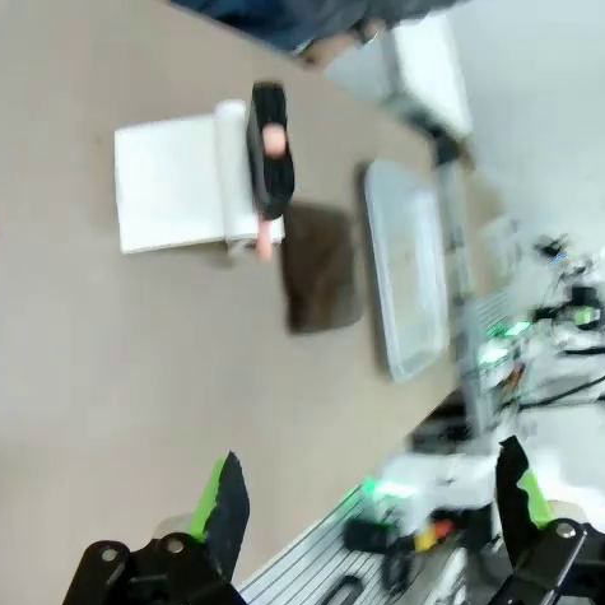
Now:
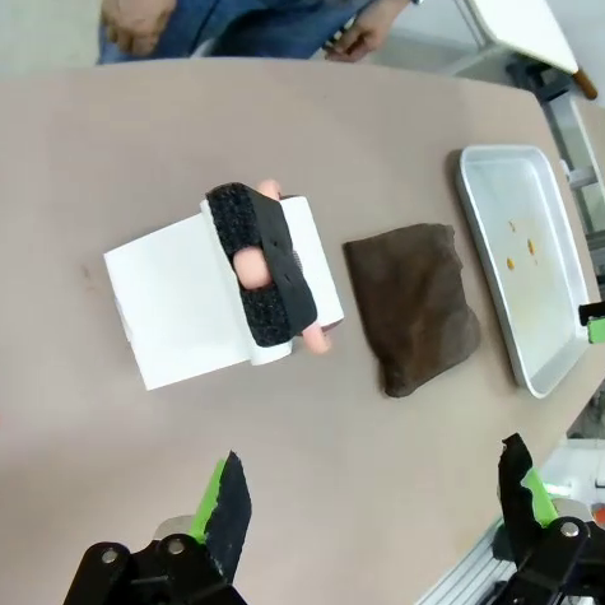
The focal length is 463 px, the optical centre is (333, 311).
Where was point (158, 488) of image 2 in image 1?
[109, 343]
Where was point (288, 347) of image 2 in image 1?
[260, 229]
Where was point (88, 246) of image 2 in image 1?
[103, 124]
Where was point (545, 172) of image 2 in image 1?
[430, 204]
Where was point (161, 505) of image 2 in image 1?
[107, 360]
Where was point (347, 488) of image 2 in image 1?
[252, 399]
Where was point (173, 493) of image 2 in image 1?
[120, 352]
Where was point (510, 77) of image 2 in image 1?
hidden
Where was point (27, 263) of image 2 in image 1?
[55, 113]
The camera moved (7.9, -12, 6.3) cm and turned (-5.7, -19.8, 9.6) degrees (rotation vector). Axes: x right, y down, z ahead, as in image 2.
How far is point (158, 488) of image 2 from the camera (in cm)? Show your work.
Match in image 1: (109, 343)
Lens distortion: too large to triangulate
Estimated depth ≈ 30.3 cm
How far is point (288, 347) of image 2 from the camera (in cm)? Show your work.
Match in image 1: (260, 229)
Lens distortion: small
Corrected for the turn = (260, 229) rotated by (5.7, 19.8, -9.6) degrees = (404, 180)
Shift in y = 180 - 347 = -167 px
Pixels from centre = 180 - 311 = -131 px
Depth = (focal length · move down - pixels from centre · move ahead) / shift = (463 · (-12) - (-131) · 6.3) / (-167) = (-5556 - (-825.3)) / (-167) = -4730.7 / (-167) = 28.3 cm
